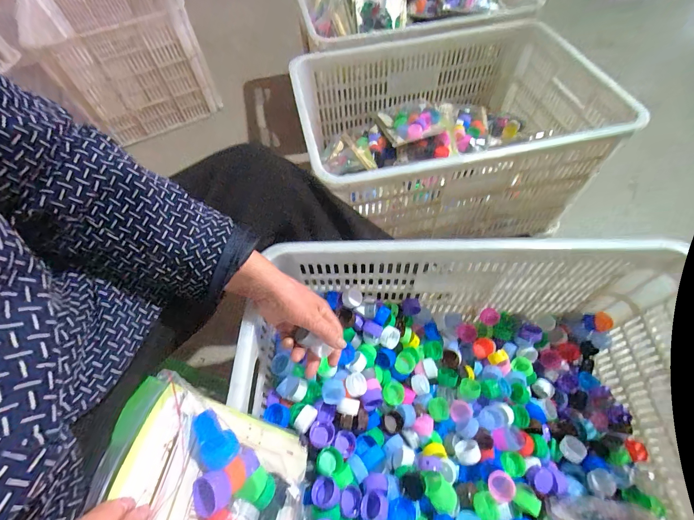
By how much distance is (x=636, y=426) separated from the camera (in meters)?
0.516

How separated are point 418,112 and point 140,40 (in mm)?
787

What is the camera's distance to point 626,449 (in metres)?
0.508

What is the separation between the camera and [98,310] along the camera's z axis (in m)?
0.316

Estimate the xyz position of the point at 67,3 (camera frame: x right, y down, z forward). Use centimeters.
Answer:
(-94.4, -86.4, 110.7)

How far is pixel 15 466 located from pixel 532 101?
1040mm

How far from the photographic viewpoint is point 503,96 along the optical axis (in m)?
0.930

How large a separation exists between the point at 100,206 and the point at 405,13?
0.898 m

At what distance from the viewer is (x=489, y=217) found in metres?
0.729

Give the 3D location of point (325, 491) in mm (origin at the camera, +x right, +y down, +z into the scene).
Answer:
(-27, 284, 402)

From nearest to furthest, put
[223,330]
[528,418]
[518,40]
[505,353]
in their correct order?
[528,418]
[505,353]
[223,330]
[518,40]

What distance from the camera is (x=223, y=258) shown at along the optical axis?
34.5cm

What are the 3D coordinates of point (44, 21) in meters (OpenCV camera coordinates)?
(-0.992, -0.780, 1.075)

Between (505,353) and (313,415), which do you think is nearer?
(313,415)

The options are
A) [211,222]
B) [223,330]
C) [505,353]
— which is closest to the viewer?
[211,222]

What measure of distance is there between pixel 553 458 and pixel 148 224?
64.5 centimetres

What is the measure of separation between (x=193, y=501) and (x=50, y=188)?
0.292m

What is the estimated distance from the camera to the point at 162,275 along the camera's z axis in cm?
33.7

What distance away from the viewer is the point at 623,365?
547mm

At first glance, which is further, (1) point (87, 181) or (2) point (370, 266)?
(2) point (370, 266)

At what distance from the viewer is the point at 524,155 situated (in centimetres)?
57.5

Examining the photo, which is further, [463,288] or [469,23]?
[469,23]

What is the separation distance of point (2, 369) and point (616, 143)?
2.739 feet
